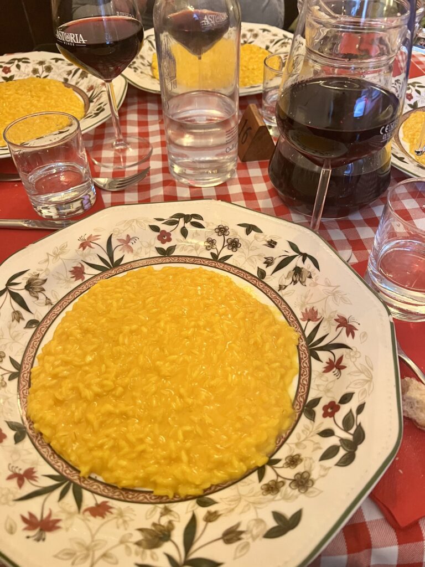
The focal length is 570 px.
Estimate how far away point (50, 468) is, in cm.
40.3
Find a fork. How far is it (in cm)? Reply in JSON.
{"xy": [120, 181], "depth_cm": 59.7}
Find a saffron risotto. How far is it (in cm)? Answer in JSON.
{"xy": [166, 380], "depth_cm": 43.3}
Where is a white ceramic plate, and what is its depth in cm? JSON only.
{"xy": [248, 36], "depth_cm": 81.6}
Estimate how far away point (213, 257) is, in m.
0.525
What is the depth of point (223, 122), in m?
0.591
